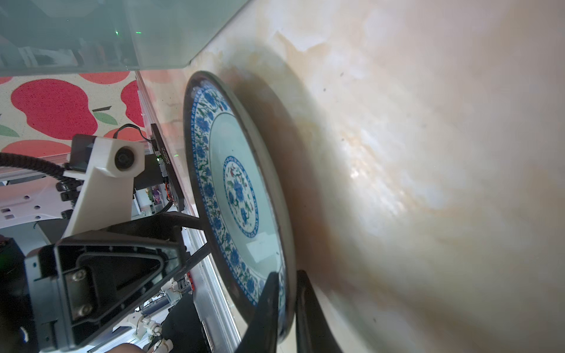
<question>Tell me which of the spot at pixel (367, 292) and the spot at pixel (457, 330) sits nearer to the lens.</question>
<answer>The spot at pixel (457, 330).</answer>
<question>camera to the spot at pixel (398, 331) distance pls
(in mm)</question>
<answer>68 millimeters.</answer>
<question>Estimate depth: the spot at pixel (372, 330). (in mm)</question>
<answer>77 millimeters.</answer>
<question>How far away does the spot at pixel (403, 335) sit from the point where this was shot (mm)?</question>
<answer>67 millimeters.</answer>
